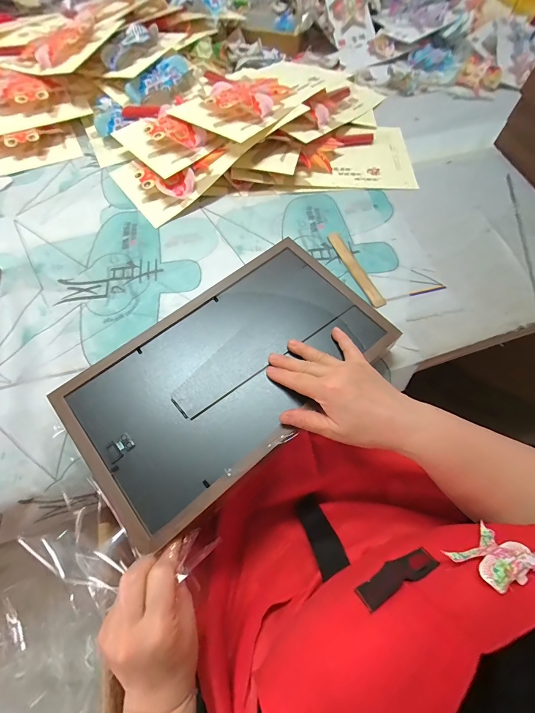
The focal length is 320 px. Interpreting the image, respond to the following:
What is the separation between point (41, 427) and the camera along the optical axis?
0.363m

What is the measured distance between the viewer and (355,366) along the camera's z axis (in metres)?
0.321

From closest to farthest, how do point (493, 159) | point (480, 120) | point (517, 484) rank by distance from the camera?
point (517, 484) < point (493, 159) < point (480, 120)

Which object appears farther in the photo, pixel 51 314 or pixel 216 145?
pixel 216 145

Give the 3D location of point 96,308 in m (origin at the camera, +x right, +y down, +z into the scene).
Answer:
(-0.237, -0.066, 0.440)

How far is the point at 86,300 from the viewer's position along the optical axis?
44.6 centimetres

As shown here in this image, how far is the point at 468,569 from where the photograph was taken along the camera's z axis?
0.716ft

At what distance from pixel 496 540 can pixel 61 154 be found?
833 mm

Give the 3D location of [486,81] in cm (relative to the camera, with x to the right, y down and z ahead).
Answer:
(49.1, -61.6, 71.1)

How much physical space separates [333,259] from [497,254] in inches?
9.76

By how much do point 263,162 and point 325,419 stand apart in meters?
0.459

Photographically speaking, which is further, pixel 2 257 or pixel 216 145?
pixel 216 145

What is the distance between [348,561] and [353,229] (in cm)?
45.7

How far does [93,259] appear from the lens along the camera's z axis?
47.7cm

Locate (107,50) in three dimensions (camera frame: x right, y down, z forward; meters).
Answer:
(-0.308, -0.592, 0.612)

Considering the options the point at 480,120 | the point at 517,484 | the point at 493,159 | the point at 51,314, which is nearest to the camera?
the point at 517,484

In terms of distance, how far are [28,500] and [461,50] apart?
1.251 m

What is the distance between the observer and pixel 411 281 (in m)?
0.458

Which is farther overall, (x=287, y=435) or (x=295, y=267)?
(x=295, y=267)

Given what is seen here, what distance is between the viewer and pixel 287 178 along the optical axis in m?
0.540

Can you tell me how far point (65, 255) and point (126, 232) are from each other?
0.318 feet

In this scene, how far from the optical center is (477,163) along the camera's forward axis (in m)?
0.604

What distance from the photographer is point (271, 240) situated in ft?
1.626
